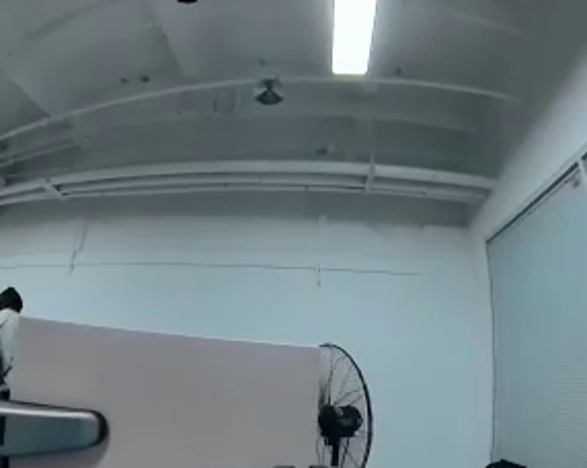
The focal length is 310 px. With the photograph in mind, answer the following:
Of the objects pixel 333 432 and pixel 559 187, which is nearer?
pixel 333 432

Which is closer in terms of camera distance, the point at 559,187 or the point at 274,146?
the point at 559,187

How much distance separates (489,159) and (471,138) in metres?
0.46

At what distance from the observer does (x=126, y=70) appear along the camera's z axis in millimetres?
2893

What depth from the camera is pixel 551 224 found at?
5.324 feet

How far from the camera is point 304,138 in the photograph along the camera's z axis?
3.13m

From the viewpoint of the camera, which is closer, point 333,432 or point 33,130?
point 333,432

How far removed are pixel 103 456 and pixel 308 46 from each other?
3.16 m

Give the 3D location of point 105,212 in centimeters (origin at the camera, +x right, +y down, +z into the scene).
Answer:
(-208.4, -30.9, 322.4)

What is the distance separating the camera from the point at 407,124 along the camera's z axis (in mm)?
3088

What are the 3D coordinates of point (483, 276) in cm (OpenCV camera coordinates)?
(161.8, 30.2, 238.7)

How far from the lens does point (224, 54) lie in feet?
9.19

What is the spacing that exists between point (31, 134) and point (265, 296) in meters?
3.48

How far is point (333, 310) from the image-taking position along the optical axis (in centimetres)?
252.0

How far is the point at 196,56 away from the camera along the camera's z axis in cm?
275.2

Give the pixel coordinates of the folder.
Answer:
(175, 409)

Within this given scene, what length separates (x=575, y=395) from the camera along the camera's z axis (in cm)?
112.6

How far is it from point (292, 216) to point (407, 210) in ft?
3.67
